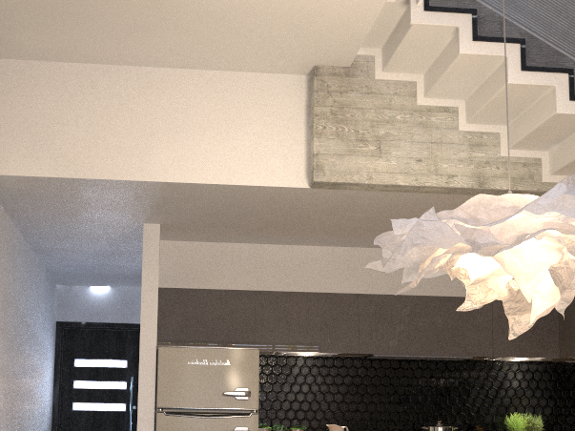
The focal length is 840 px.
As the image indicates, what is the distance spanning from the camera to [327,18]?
533 centimetres

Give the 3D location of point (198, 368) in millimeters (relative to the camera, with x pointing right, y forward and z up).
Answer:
(-711, 6675, -1226)

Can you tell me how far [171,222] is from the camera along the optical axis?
22.8ft

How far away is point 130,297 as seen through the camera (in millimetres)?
10164

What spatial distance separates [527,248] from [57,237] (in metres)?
5.25

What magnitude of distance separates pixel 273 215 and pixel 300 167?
2.76 ft

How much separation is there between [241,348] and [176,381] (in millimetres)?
590

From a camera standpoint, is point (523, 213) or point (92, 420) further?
point (92, 420)

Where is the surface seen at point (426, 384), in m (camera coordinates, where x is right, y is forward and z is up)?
(1.27, 7.65, -1.54)

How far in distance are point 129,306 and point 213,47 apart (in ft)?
16.9

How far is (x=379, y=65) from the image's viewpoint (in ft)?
19.8

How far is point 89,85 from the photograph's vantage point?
5.88 m

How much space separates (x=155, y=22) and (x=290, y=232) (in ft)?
8.16

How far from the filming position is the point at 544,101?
18.1 feet

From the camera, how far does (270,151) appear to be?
5.97 m

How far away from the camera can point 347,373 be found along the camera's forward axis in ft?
24.8

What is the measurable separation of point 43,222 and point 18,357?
1.28 meters

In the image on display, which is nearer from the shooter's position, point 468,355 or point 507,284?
point 507,284

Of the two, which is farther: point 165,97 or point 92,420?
point 92,420

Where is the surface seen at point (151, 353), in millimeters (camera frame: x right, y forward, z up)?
(-1104, 6726, -1113)

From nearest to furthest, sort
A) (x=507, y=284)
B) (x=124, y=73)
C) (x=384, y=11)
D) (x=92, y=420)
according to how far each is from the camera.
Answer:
(x=507, y=284) → (x=384, y=11) → (x=124, y=73) → (x=92, y=420)

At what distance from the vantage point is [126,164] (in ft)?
19.0

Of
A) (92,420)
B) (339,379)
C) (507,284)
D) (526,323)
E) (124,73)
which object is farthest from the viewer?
(92,420)
